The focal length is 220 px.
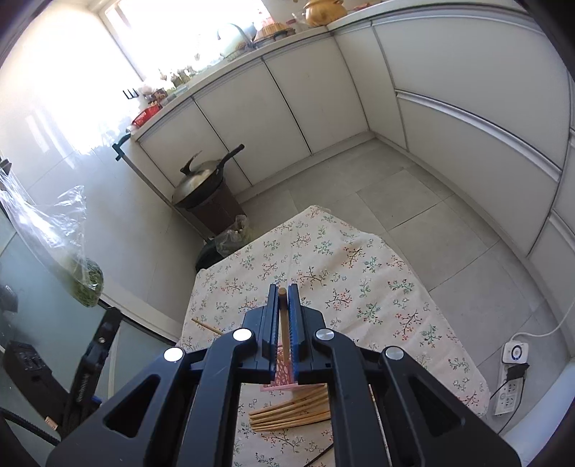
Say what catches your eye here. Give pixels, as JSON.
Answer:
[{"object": "holder", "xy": [284, 374]}, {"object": "power strip", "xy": [510, 388]}]

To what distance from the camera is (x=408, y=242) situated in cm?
71.2

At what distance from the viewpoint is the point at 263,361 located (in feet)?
0.232

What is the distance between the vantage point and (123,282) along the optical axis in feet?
1.946

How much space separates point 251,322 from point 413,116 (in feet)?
3.113

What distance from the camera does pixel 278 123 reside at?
1.077 metres

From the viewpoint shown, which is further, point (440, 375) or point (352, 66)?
point (352, 66)

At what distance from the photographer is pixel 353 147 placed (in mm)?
1259

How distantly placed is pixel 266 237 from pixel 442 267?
0.580 meters

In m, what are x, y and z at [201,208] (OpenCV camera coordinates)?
(-0.400, -0.138, 1.011)

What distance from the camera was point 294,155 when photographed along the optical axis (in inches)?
48.35

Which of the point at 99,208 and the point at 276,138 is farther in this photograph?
the point at 276,138

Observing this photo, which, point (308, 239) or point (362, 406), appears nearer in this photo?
point (362, 406)

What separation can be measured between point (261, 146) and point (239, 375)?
1.220 meters

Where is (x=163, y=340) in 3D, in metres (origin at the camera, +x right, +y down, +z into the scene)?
(-0.363, 0.311, 0.544)

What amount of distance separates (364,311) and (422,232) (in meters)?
0.508

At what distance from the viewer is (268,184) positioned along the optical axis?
132.8cm

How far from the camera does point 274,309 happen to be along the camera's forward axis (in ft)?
0.337
